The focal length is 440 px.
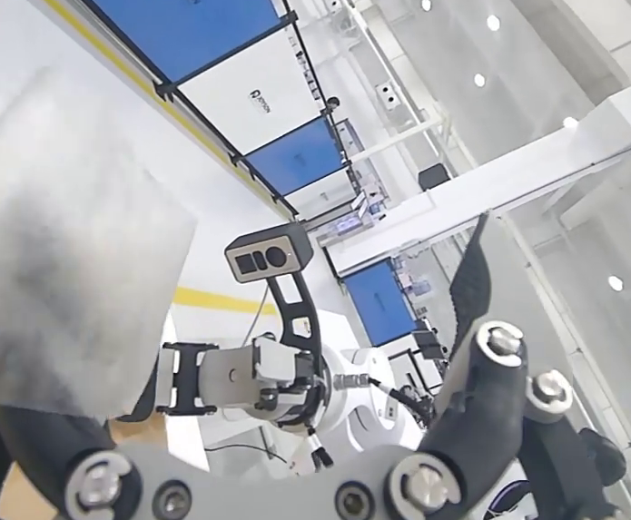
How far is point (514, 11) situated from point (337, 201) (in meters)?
3.435

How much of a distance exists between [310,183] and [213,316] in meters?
2.899

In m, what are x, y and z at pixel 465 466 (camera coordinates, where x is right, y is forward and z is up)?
(0.022, 0.070, -0.030)

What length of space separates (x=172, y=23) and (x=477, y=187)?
4649 mm

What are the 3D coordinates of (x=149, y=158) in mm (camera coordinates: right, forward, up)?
(-981, 2435, 599)

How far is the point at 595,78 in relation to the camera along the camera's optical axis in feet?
17.304

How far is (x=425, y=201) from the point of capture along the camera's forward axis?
6.195 m

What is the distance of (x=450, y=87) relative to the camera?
6771 millimetres

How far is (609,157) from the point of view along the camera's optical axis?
504.3 centimetres

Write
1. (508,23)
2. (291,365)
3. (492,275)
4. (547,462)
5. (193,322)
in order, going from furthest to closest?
1. (508,23)
2. (193,322)
3. (291,365)
4. (492,275)
5. (547,462)

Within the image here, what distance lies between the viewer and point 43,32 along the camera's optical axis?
1766 mm

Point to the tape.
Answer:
(53,252)

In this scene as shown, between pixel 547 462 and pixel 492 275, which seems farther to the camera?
pixel 492 275

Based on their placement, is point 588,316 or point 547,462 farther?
point 588,316

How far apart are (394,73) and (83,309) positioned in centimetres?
740.9

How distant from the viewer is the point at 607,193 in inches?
229.20

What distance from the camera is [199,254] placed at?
2.644m

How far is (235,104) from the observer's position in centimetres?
343.2
